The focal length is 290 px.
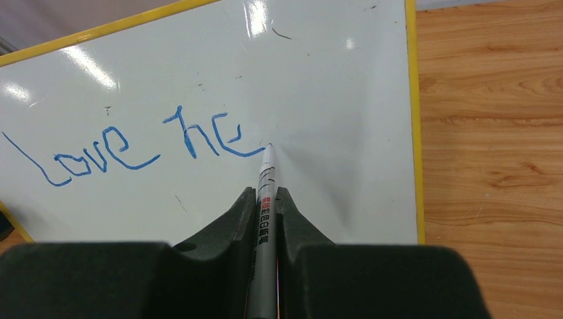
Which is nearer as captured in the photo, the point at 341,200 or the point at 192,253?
the point at 192,253

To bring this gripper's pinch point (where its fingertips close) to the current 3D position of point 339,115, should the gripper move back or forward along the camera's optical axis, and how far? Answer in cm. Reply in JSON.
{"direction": "forward", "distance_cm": 4.6}

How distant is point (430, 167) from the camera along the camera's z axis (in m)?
0.331

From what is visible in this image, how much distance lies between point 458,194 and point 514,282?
0.303 ft

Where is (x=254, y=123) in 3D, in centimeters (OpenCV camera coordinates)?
(-1.7, -2.4, 20.1)

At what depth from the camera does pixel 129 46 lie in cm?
18.3

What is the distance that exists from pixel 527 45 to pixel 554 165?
16.9 cm

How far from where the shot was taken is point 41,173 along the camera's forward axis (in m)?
0.227

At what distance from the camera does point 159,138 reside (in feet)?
0.690

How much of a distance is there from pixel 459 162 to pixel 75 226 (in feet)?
1.304

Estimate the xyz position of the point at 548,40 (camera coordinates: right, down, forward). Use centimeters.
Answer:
(34.4, -14.9, 36.1)

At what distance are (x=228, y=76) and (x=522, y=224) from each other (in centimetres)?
31.9

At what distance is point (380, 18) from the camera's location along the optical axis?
0.556 ft

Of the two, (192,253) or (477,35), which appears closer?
(192,253)

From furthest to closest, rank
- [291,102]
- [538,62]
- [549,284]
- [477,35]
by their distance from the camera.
[477,35] → [538,62] → [549,284] → [291,102]

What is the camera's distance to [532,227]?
0.923 feet

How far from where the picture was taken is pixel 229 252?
2.77 inches

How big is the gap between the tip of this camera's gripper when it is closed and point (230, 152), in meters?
0.073

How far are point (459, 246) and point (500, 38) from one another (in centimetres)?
28.8

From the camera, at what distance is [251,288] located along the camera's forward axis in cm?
8.8

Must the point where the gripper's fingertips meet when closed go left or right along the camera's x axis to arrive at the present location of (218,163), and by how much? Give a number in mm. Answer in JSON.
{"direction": "left", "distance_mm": 40}

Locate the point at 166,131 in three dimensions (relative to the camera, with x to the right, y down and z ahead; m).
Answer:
(-0.081, -0.019, 0.207)

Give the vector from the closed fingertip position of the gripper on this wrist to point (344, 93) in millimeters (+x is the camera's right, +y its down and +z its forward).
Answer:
(50, -62, 40)

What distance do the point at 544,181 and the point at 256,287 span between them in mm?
354

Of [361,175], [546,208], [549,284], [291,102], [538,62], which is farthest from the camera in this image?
[538,62]

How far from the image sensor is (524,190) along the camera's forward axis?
297 mm
